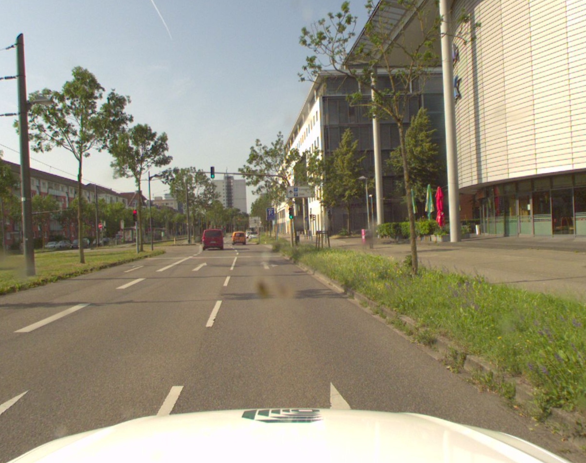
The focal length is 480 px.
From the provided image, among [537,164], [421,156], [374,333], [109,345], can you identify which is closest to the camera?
[109,345]

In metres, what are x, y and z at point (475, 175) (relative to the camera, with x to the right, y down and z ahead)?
(11.25, -3.47, 30.12)

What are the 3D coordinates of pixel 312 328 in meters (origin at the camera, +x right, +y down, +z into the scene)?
(0.29, 1.51, 7.53)

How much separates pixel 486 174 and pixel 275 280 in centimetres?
1897

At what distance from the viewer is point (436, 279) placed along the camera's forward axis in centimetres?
1026

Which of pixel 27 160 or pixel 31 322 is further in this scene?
pixel 27 160

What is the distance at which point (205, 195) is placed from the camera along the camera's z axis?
7138 cm

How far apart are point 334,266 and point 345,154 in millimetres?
43856

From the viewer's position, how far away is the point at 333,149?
62659 millimetres

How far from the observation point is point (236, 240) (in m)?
59.4

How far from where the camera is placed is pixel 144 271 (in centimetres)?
1998

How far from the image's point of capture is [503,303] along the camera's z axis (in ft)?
23.4

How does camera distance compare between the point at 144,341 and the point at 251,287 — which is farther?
the point at 251,287

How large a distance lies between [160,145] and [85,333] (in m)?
30.7

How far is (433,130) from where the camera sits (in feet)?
189

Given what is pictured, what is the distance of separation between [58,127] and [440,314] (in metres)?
22.1

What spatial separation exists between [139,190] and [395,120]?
2848 centimetres

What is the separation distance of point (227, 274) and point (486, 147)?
18710mm

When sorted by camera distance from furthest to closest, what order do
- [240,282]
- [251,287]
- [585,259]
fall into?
[585,259]
[240,282]
[251,287]

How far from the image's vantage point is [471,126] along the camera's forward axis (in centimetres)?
3035

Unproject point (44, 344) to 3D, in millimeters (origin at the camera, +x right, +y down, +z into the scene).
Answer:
(-3572, 1592, 6657)

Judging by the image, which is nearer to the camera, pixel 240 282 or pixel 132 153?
pixel 240 282

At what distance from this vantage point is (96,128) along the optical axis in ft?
71.8
